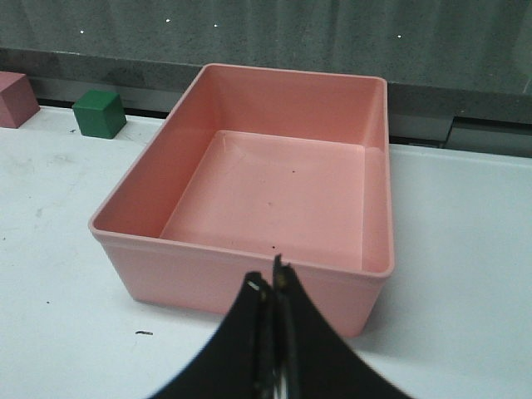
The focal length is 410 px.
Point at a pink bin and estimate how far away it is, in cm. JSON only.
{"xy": [267, 164], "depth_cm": 54.4}
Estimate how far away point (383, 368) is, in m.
0.345
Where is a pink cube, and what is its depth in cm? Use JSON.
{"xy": [19, 105], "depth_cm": 61.6}
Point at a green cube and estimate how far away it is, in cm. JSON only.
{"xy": [98, 111], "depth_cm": 56.9}
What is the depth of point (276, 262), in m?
0.199
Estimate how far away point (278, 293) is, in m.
0.097
